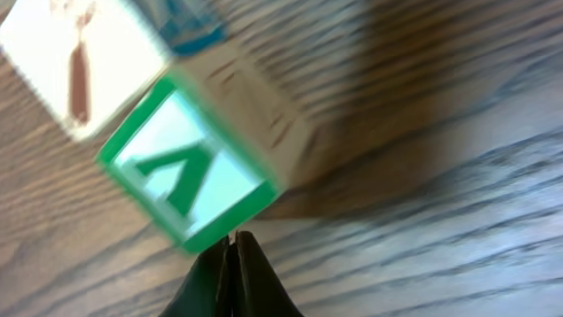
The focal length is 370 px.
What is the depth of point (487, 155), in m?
0.081
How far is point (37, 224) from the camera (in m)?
0.147
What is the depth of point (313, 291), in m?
0.110
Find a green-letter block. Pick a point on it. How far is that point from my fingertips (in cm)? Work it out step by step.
Where the fingertips would meet: pixel (229, 251), depth ≈ 9.5 cm
Green-letter block: pixel (181, 162), depth ≈ 7.2 cm
Forward = object depth − fingertip depth = 7.2 − 9.5 = -2.3 cm
Right of the fingertips ≈ -0.9 cm
Down from the fingertips ≈ -2.6 cm
Total distance = √(forward² + right² + down²) = √((-2.3)² + (-0.9)² + (-2.6)²) = 3.6 cm
